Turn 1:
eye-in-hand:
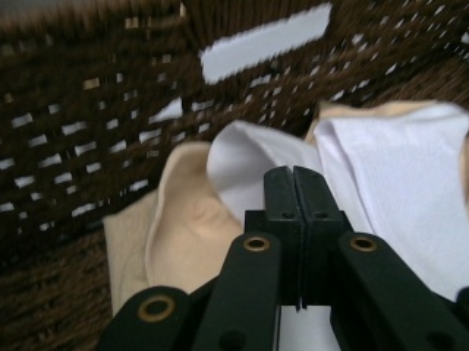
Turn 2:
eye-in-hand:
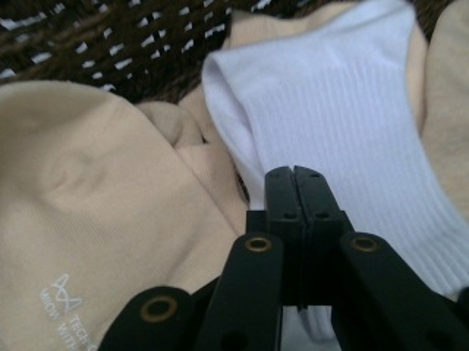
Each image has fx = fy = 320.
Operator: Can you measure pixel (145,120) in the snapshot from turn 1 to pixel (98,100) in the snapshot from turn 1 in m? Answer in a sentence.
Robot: The actual distance between pixel (145,120) in the snapshot from turn 1 and pixel (98,100) in the snapshot from turn 1 is close to 0.023 metres.
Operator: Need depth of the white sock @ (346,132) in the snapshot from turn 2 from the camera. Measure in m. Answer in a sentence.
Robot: The depth of the white sock @ (346,132) in the snapshot from turn 2 is 0.112 metres.
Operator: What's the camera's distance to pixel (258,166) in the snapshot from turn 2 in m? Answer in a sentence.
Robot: From where the picture was taken, pixel (258,166) in the snapshot from turn 2 is about 0.108 metres away.
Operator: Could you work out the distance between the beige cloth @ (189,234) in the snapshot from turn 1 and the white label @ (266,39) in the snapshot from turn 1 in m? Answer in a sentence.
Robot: The distance from the beige cloth @ (189,234) in the snapshot from turn 1 to the white label @ (266,39) in the snapshot from turn 1 is 0.100 metres.
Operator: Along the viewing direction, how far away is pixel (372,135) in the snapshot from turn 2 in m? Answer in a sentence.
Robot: Pixel (372,135) in the snapshot from turn 2 is at a depth of 0.116 metres.
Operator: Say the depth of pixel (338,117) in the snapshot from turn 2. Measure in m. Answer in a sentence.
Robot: Pixel (338,117) in the snapshot from turn 2 appears at a camera distance of 0.122 metres.
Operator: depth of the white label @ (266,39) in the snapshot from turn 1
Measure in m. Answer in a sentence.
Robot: In camera coordinates, the white label @ (266,39) in the snapshot from turn 1 has a depth of 0.151 metres.
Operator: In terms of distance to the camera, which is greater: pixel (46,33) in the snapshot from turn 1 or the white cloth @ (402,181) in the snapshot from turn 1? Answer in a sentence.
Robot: When pixel (46,33) in the snapshot from turn 1 and the white cloth @ (402,181) in the snapshot from turn 1 are compared by camera distance, the farther is the white cloth @ (402,181) in the snapshot from turn 1.
